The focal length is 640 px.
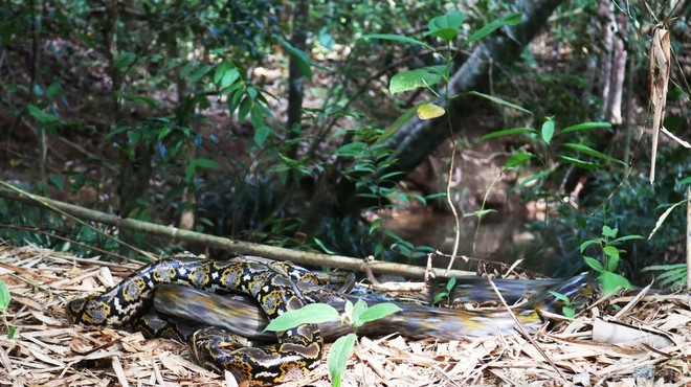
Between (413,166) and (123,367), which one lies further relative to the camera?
(413,166)

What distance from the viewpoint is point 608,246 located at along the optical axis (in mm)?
2816

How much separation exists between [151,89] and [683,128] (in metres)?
8.65

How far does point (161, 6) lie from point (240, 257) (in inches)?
143

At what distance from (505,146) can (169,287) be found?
11.0 meters

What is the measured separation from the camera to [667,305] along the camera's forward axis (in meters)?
2.68

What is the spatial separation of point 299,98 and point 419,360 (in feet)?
19.2

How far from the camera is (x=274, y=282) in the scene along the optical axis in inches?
112

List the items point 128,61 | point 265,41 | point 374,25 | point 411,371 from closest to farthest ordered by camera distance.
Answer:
point 411,371
point 128,61
point 265,41
point 374,25

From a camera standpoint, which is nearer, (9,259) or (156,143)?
(9,259)

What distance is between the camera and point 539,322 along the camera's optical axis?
8.65ft

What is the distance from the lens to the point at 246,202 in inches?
361

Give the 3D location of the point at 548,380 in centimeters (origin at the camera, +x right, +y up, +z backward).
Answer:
(71, -66, -224)

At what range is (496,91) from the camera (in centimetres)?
793

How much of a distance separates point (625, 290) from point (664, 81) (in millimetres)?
1192

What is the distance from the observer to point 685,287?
287 cm

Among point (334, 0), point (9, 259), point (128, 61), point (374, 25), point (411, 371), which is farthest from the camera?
point (374, 25)

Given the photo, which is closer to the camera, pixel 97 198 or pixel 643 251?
pixel 97 198

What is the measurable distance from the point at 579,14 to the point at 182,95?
757 cm

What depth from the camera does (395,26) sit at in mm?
8680

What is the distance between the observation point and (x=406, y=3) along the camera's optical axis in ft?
26.0

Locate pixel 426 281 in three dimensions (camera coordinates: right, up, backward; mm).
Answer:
(418, -456, -3281)

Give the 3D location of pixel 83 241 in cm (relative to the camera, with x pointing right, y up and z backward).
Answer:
(-224, -41, -545)
